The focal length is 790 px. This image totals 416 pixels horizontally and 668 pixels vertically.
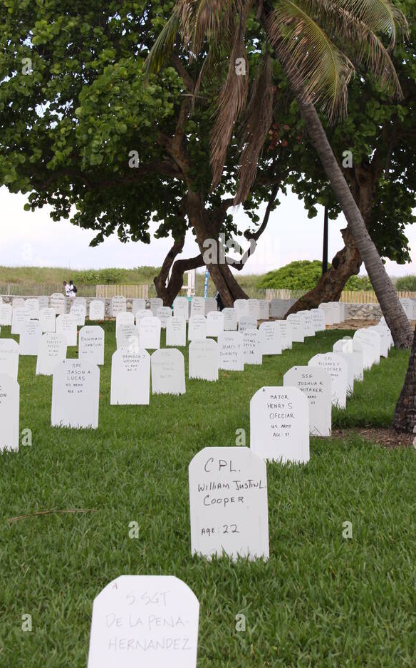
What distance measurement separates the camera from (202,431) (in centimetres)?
824

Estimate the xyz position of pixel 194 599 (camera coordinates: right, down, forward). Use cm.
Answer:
(-4, 91, 280)

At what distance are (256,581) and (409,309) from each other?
22.0 m

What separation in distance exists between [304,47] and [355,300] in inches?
1069

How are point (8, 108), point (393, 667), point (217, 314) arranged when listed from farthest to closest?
point (8, 108) > point (217, 314) > point (393, 667)

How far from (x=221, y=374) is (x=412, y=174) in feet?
47.3

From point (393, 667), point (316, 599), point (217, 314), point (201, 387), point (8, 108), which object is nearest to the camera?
point (393, 667)

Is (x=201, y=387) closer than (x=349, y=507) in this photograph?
No

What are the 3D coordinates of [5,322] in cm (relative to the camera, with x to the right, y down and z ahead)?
(-521, -30, 2066)

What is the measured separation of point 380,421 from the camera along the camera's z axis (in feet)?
29.5

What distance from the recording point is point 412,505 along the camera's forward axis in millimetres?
5633

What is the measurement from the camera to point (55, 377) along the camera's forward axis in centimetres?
829

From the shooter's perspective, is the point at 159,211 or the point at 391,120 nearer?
the point at 391,120

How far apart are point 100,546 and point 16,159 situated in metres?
17.2

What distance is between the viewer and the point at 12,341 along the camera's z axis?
33.4 feet

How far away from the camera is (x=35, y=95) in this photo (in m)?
21.5

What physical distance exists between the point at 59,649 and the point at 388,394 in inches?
296

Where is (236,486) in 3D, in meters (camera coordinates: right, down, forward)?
(0.17, 0.89, 4.72)

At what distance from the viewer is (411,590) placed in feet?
13.7

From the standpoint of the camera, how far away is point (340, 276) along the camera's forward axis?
24920mm

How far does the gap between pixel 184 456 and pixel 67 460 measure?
1.02 m

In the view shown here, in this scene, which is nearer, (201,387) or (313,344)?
(201,387)

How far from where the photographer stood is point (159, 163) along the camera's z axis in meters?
24.2
